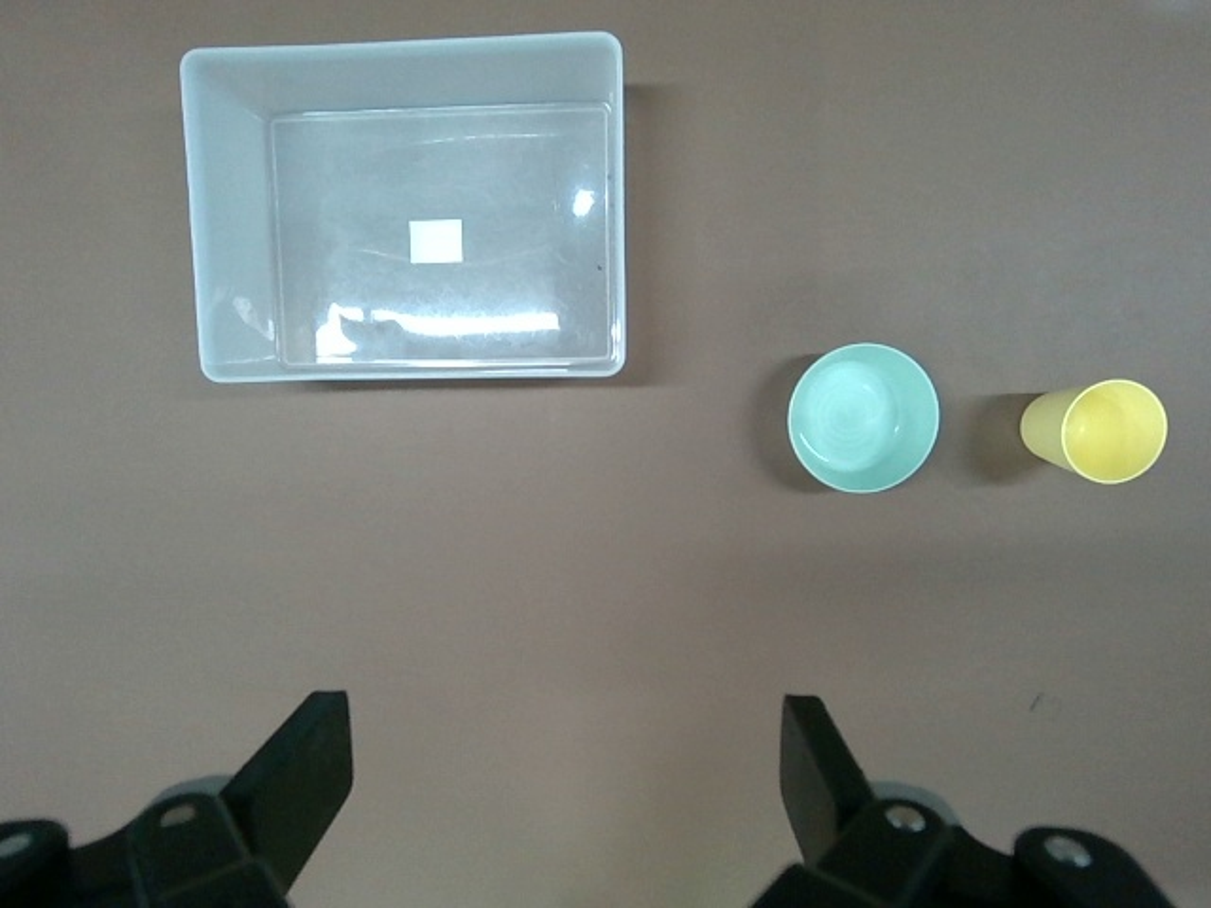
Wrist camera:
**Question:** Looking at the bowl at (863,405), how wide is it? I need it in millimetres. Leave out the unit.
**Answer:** 122

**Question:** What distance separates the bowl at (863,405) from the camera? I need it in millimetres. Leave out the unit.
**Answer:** 624

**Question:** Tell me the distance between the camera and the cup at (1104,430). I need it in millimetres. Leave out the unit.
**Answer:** 576

